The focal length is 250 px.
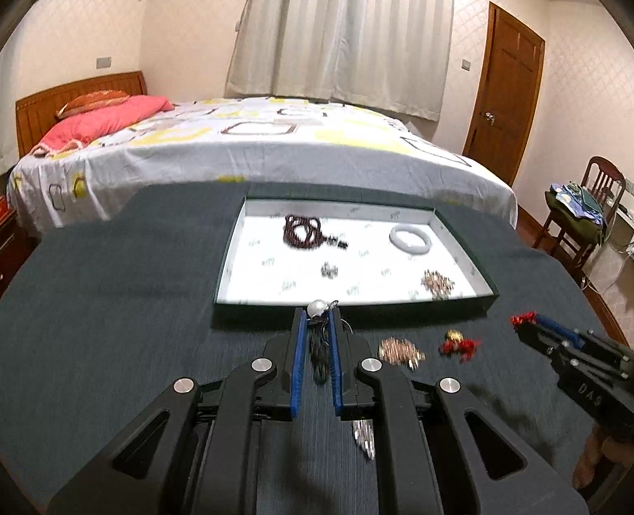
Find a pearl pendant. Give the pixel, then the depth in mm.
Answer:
(318, 306), 123 mm

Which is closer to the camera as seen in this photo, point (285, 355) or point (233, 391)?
point (233, 391)

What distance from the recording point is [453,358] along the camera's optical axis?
0.220 m

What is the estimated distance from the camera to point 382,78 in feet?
4.740

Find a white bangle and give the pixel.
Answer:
(410, 239)

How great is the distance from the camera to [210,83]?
1.492m

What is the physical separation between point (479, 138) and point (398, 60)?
103.0cm

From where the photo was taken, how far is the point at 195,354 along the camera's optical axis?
0.199 meters

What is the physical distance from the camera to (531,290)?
0.314m

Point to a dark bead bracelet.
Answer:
(302,232)

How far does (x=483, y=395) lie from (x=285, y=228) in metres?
0.323

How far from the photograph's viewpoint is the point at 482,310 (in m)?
0.271

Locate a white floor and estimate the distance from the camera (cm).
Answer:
(297, 268), 30.4 cm

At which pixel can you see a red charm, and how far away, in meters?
[459,344], 0.225 meters

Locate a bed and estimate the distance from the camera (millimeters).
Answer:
(252, 146), 532 millimeters

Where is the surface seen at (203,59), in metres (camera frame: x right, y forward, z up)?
(-0.884, 1.354, 1.531)

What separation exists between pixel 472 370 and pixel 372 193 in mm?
424

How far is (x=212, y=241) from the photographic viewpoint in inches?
12.82

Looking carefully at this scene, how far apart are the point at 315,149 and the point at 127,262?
1.459 ft

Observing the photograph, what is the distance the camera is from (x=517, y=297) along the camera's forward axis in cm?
29.8

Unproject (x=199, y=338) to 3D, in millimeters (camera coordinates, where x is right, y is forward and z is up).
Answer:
(-111, 213, -77)

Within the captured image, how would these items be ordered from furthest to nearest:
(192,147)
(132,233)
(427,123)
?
1. (427,123)
2. (192,147)
3. (132,233)

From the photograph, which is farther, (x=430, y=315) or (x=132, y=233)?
(x=132, y=233)
